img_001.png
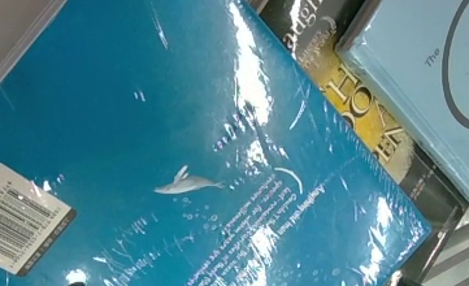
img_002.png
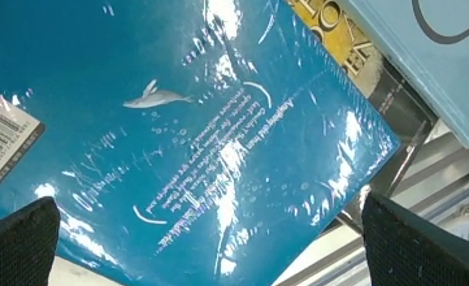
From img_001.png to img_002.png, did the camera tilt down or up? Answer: down
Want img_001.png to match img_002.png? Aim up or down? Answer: down
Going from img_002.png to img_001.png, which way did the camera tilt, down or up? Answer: up
